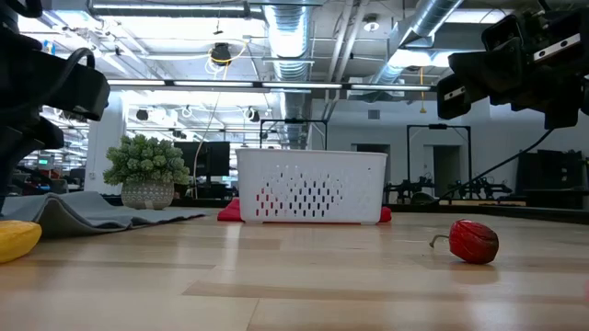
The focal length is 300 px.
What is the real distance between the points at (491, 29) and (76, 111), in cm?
49.4
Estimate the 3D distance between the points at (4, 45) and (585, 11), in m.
0.50
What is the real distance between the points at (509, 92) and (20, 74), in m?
0.50
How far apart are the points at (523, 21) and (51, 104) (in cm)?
51.8
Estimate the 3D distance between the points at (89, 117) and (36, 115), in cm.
5.9
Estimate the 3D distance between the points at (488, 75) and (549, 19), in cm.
11.4
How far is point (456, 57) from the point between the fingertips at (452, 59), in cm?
0.6
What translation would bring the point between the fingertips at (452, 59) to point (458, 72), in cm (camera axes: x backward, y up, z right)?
-0.7, -1.3, 1.1
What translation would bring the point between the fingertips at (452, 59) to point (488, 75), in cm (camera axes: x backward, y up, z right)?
0.5, -2.1, 3.9
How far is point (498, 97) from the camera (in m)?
0.39
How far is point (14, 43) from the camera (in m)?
0.22
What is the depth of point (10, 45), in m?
0.21
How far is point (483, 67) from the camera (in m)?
0.34
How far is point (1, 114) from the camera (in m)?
0.21
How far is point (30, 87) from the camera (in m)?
0.21
